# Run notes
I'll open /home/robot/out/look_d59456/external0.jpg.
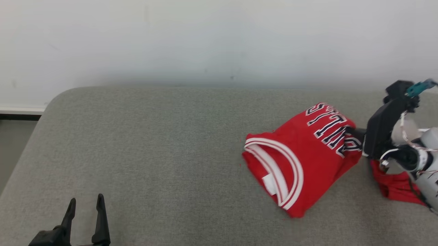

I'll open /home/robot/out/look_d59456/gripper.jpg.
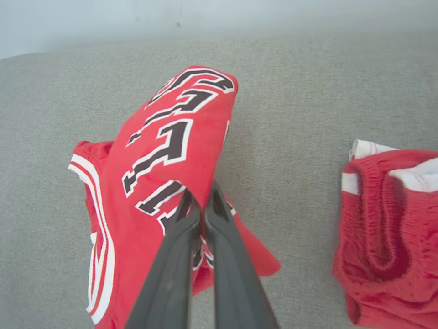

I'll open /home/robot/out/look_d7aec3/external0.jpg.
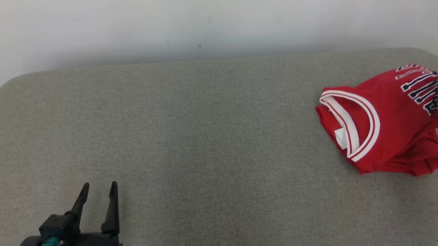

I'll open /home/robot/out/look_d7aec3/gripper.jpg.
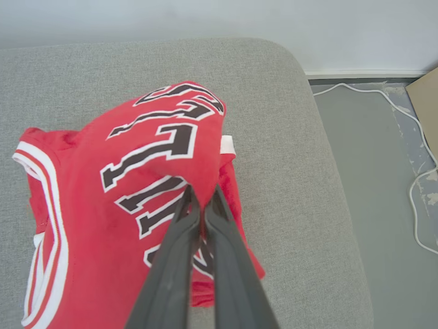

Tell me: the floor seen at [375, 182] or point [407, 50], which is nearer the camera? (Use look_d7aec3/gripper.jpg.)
Point [407, 50].

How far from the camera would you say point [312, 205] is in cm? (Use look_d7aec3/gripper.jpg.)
Around 29.9 centimeters.

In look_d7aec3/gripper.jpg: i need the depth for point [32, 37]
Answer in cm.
Around 39.1 centimeters.

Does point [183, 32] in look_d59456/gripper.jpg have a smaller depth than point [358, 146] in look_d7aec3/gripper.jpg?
Yes.

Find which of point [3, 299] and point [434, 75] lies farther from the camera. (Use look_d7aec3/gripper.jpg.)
Point [434, 75].

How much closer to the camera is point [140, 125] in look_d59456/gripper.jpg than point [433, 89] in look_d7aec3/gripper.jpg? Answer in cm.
75.8 centimeters.

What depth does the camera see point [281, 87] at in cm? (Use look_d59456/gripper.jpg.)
Around 26.4 centimeters.

